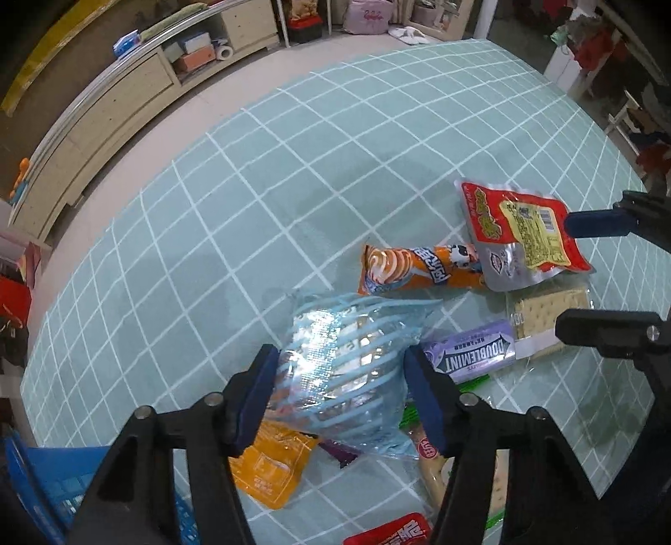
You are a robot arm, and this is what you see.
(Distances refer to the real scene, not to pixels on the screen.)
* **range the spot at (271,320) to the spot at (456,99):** 27 cm.
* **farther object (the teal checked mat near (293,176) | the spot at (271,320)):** The teal checked mat near (293,176).
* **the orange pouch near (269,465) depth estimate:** 12 cm.
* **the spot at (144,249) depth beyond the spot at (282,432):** 4 cm.
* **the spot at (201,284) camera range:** 16 cm.
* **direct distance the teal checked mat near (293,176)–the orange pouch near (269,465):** 19 cm.
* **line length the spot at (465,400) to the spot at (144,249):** 23 cm.
